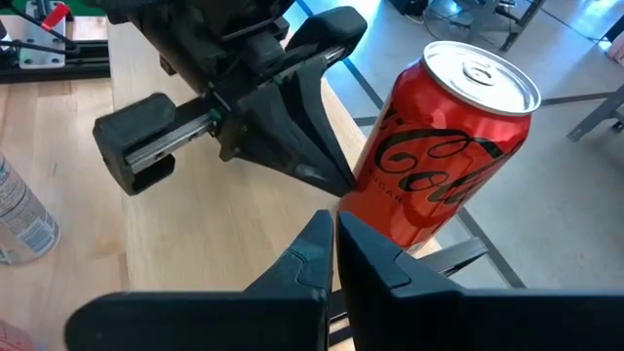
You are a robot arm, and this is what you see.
The light wooden shelf at pixel (215, 243) farther than the spot at pixel (195, 26) by (inches)? Just the number.
1.0
please estimate depth for the red Coca-Cola can at pixel (440, 155)
In inches, please. Just the number.
5.5
Which one is closer up, the spot at pixel (458, 65) or the spot at pixel (491, 195)?
spot at pixel (458, 65)
Give me the range from the camera to the spot at pixel (252, 130). In inches, please. Just the number.
6.9
From the camera's point of view, which is nearer: the spot at pixel (596, 175) or the spot at pixel (441, 203)?
spot at pixel (441, 203)
How far is the light wooden shelf at pixel (215, 243) to the red Coca-Cola can at pixel (440, 155) (inches)? Just the number.
5.5
